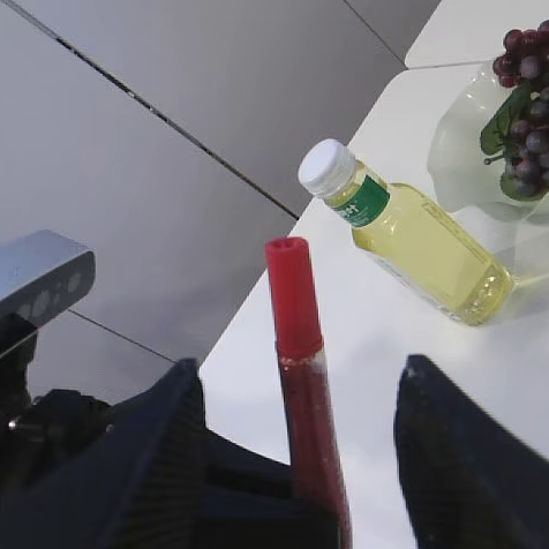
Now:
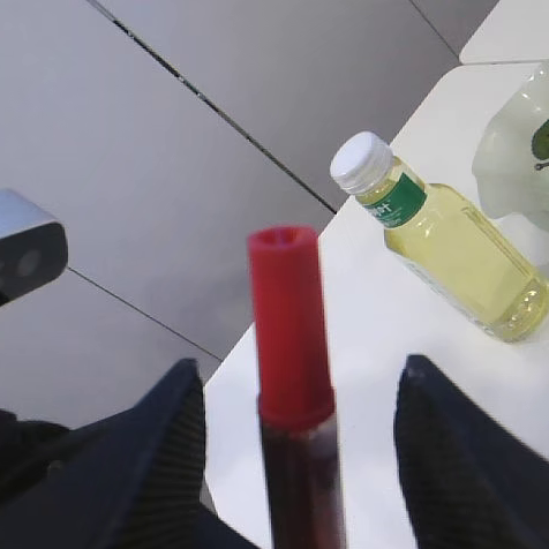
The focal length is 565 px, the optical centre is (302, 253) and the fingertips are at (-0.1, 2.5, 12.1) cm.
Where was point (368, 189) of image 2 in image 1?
[335, 193]
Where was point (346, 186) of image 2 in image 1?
[314, 191]
